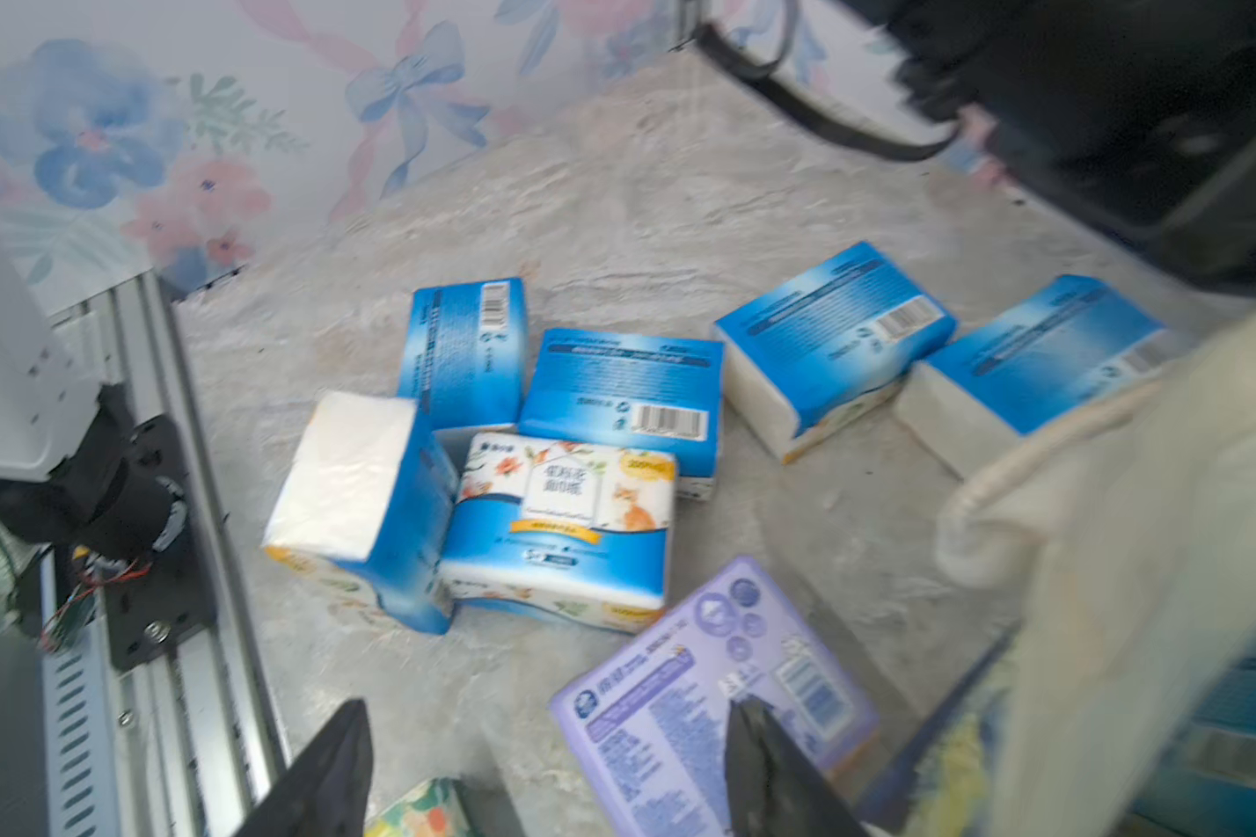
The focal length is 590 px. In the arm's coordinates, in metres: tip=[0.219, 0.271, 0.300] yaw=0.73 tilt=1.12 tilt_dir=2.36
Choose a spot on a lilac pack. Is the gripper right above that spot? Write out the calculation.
Lilac pack: pixel (706, 718)
Where the gripper would land: (619, 832)
Error right in the picture ≈ 0.045 m
Error up in the picture ≈ 0.044 m
Picture right, in the arm's axes = (cos(yaw), sin(yaw)) = (cos(0.73), sin(0.73)) = (0.745, 0.667)
Picture up, in the arm's axes = (-sin(yaw), cos(yaw)) = (-0.667, 0.745)
Move = error right × picture right + error up × picture up = 0.045 × (0.745, 0.667) + 0.044 × (-0.667, 0.745) = (0.004, 0.063) m
Goal = tip + move = (0.219, 0.271) + (0.004, 0.063) = (0.223, 0.334) m
Distance to move = √(0.004² + 0.063²) = 0.063 m
Lined up (within 0.02 m)? 0.063 ≥ 0.02, so no
